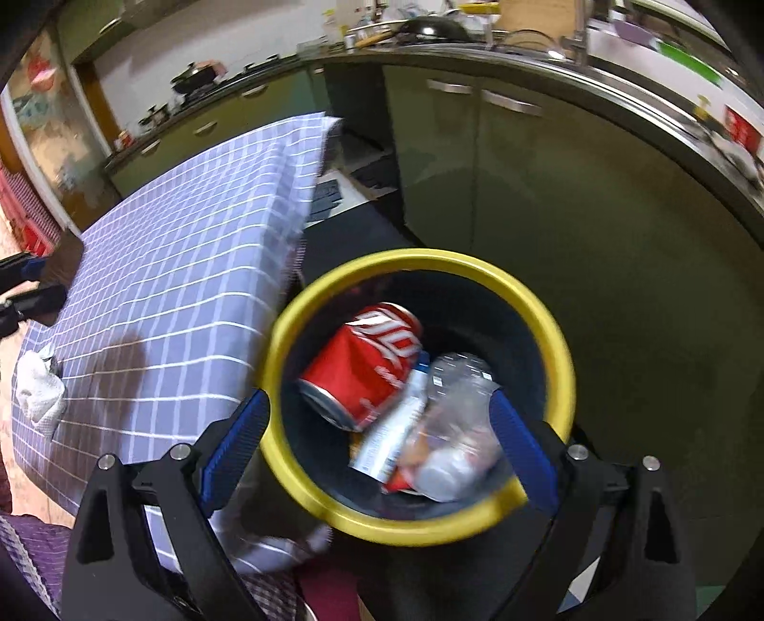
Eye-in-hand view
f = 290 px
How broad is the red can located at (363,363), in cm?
About 8 centimetres.
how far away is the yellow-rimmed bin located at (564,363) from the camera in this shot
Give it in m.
About 0.18 metres.
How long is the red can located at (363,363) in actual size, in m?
About 0.12 metres.
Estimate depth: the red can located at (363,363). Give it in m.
About 0.24 metres.
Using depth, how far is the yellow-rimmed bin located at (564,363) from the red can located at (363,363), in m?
About 0.16 metres.
